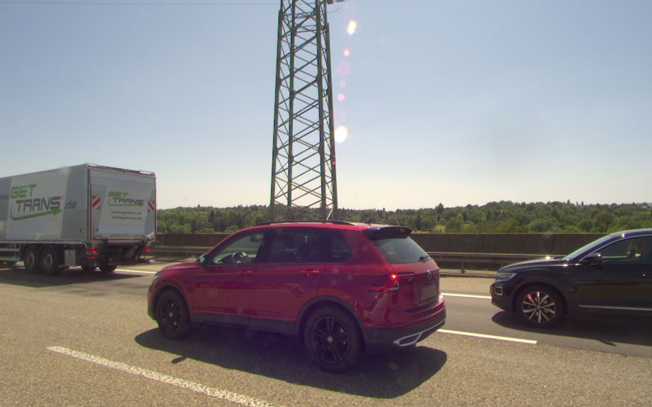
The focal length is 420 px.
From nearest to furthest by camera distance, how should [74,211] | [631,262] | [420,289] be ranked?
1. [420,289]
2. [631,262]
3. [74,211]

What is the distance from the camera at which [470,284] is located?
1211cm

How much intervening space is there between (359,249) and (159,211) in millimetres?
12717

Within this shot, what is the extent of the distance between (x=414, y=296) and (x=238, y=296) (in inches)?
85.8

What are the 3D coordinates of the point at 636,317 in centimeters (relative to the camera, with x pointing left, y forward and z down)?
(-442, 590, 156)

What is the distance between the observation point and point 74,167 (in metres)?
13.9

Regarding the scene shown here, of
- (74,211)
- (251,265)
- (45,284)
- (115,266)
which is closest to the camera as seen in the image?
(251,265)

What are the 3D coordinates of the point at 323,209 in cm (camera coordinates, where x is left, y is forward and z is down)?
(33, 4571, 62)

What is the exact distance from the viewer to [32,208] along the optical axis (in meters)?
15.2

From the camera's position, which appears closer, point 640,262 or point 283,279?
point 283,279

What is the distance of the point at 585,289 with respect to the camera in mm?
6218

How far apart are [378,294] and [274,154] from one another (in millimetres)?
44143

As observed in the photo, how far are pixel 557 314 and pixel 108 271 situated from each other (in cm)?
1532

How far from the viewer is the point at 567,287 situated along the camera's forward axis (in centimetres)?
634

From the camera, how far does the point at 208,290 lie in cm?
542

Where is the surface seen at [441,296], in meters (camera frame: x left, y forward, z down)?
(-1.39, 4.99, 1.07)

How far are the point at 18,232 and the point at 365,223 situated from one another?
1621cm

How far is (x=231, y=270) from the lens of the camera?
5290 mm

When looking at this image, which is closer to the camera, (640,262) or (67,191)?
(640,262)

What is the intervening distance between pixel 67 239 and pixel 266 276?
12086 mm

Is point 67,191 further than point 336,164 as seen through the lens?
No

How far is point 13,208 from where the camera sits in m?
16.0

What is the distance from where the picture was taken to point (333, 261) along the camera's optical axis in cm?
459
